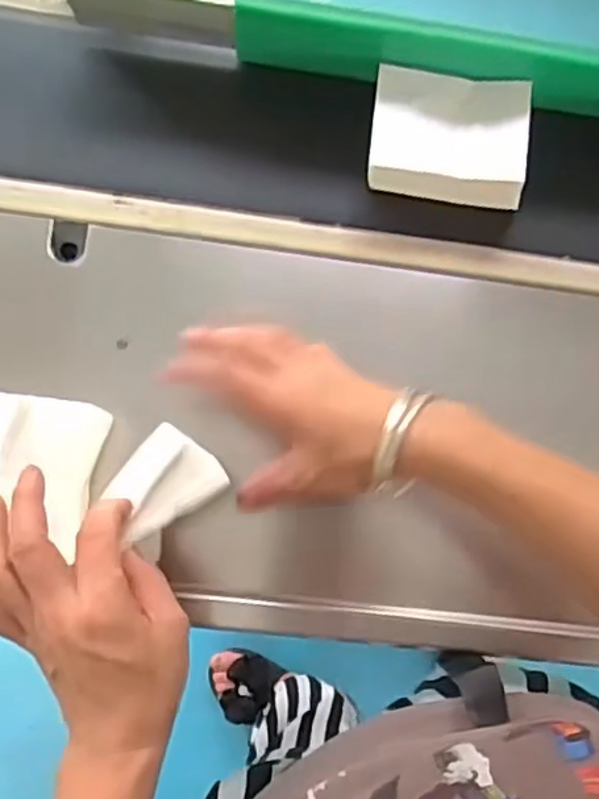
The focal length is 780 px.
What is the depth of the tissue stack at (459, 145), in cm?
51.2
